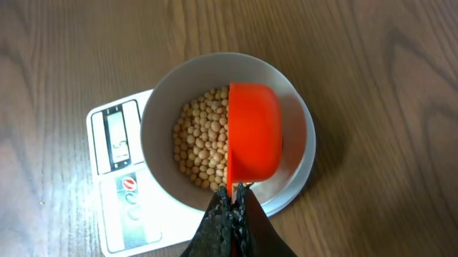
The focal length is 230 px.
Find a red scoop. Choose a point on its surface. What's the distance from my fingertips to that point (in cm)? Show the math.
Where the fingertips would meet: at (226, 212), depth ≈ 9.5 cm
Red scoop: at (255, 132), depth ≈ 12.1 cm
Forward = object depth - fingertip depth = 12.1 - 9.5 = 2.6 cm
Right of the fingertips ≈ 1.5 cm
Down from the fingertips ≈ -3.2 cm
Straight-line distance = √(forward² + right² + down²) = √(2.6² + 1.5² + (-3.2)²) = 4.4 cm
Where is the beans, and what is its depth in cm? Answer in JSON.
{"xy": [204, 145], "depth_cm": 19.6}
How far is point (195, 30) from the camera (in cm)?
28.5
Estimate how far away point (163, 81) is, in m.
0.17
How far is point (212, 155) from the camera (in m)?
0.19
